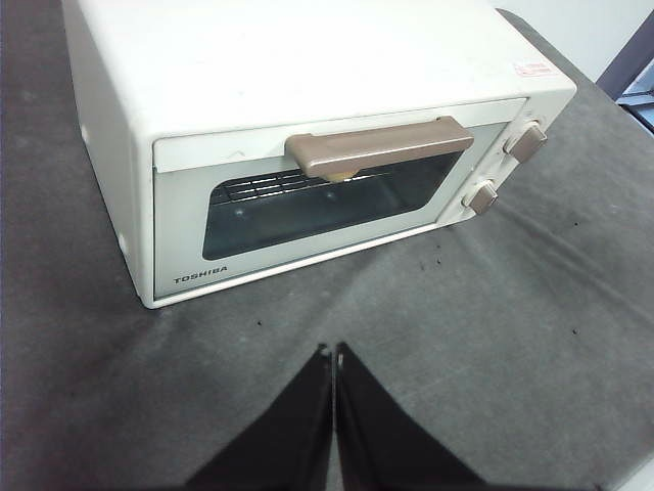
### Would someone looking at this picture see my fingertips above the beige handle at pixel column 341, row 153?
no

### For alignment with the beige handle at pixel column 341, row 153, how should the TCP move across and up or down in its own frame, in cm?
right: 0.3 cm, up: 2.7 cm

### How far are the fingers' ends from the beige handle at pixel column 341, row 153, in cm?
16.7 cm

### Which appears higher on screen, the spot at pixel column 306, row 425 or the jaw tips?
the jaw tips

